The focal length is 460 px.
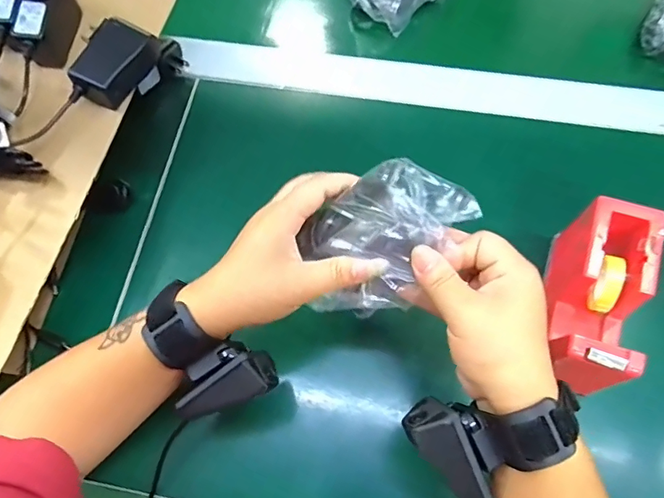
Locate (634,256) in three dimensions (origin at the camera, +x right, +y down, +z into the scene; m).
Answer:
(0.212, 0.008, 0.330)

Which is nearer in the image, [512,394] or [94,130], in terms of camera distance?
[512,394]

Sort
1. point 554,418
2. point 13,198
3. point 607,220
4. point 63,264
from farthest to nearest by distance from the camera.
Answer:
point 63,264 > point 13,198 > point 607,220 > point 554,418

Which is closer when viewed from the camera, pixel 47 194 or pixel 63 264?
pixel 47 194

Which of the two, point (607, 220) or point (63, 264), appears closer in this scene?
point (607, 220)

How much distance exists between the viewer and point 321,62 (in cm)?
50.7

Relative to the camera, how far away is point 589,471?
25.9 cm

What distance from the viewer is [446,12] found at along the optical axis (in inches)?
23.19

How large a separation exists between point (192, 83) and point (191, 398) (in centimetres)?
34.3

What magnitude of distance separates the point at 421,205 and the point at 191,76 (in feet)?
1.11

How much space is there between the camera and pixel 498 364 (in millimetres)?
249

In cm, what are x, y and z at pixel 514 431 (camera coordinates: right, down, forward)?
(9.9, 10.0, 24.2)

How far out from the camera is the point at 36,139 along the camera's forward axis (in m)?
0.39

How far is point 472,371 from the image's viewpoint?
0.843ft

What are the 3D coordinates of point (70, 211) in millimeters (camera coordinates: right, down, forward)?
(-207, -27, 369)

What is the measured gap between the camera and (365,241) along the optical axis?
11.58 inches

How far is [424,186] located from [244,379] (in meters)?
0.16

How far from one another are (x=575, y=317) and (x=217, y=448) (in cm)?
30.6

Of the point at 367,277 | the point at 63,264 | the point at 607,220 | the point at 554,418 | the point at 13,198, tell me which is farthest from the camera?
the point at 63,264

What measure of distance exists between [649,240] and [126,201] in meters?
0.44

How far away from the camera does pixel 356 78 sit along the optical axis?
0.50 metres

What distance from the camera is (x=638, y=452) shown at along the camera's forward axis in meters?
0.81

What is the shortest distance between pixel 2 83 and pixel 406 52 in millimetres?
415
